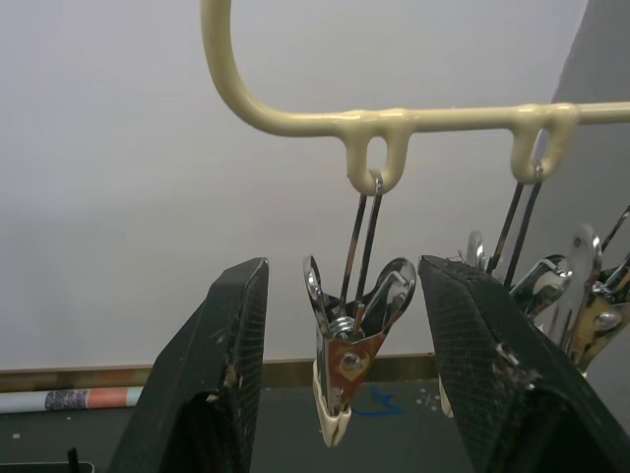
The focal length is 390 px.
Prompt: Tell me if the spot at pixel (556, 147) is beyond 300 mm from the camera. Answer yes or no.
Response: no

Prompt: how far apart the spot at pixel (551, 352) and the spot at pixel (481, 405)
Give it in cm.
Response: 1.6 cm

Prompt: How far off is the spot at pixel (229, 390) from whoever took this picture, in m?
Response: 0.061 m

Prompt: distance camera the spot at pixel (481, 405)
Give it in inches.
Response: 2.7 in

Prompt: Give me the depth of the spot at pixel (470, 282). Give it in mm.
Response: 79 mm

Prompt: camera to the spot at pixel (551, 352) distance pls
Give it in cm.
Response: 6.3 cm

